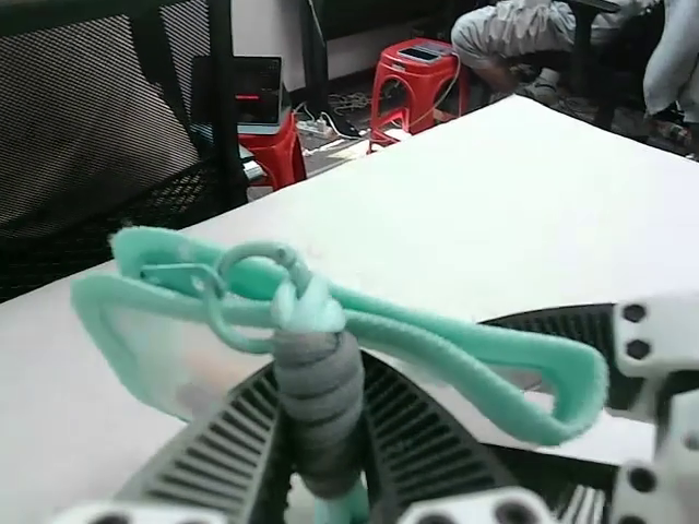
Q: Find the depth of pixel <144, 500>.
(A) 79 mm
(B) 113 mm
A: (A)
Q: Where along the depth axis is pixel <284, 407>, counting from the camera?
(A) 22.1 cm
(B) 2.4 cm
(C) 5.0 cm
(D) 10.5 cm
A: (D)
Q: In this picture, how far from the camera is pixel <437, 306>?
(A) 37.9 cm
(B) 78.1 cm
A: (A)
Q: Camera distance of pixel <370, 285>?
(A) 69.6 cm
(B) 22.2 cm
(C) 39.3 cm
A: (C)
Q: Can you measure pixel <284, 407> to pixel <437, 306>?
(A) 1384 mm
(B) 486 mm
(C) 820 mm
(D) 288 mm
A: (D)
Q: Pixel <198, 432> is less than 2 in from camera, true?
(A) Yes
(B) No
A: (B)
